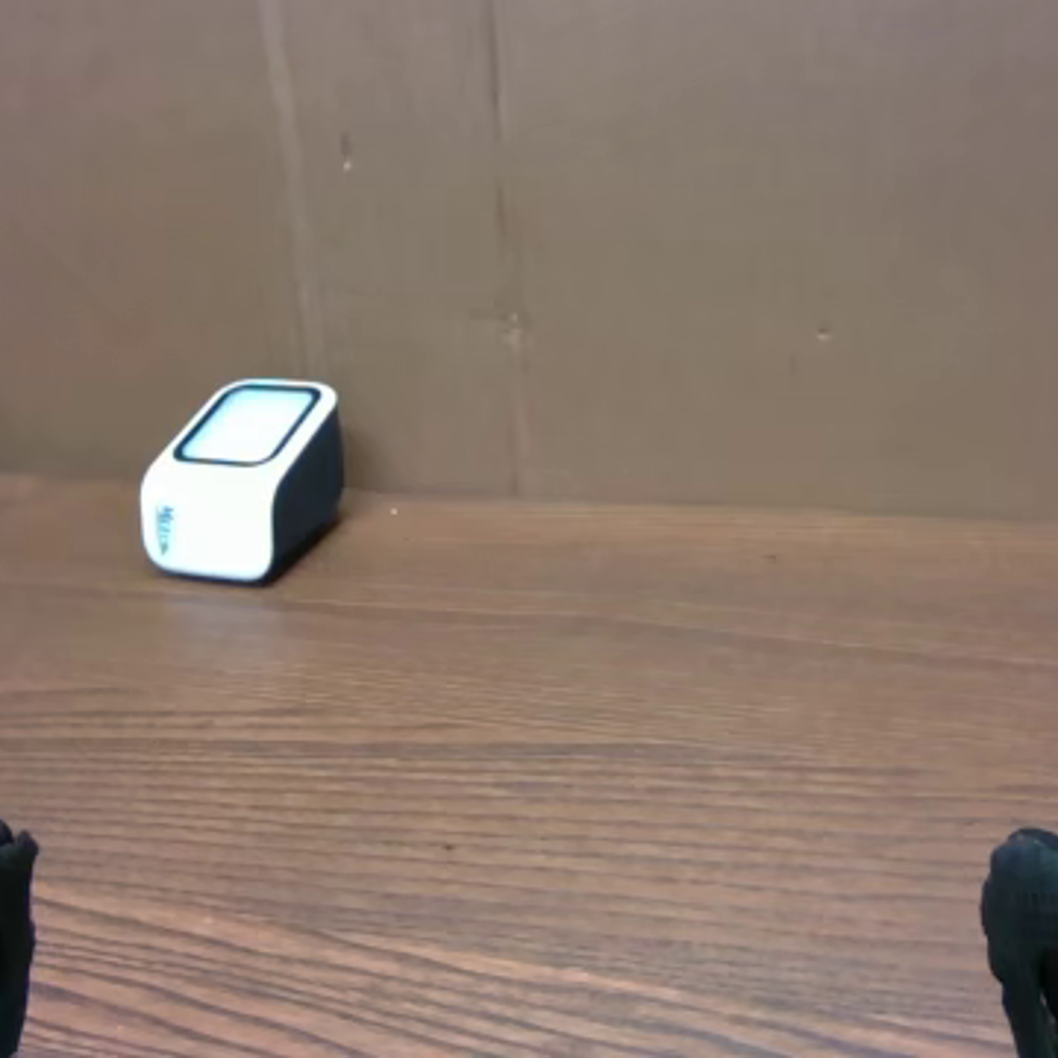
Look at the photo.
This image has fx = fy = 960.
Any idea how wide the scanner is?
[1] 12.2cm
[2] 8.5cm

1

